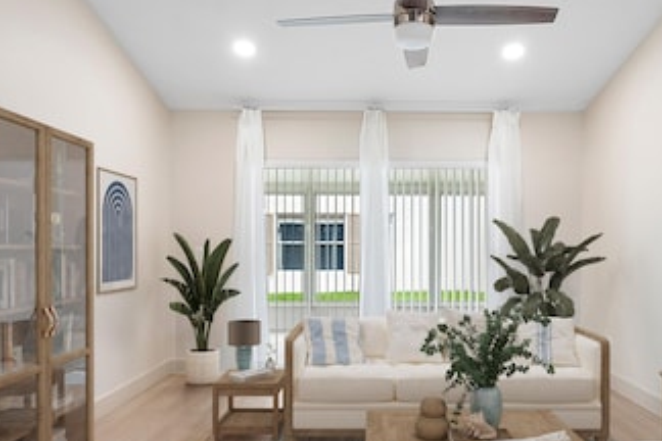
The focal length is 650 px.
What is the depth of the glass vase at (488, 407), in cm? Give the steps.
Opposite edges: (495, 385), (495, 430)
Physical span ≈ 22.4 cm
Apparent span = 430 - 385 = 45 px
Distance = focal length × physical span / apparent span = 650 × 22.4 / 45 = 323.6 cm
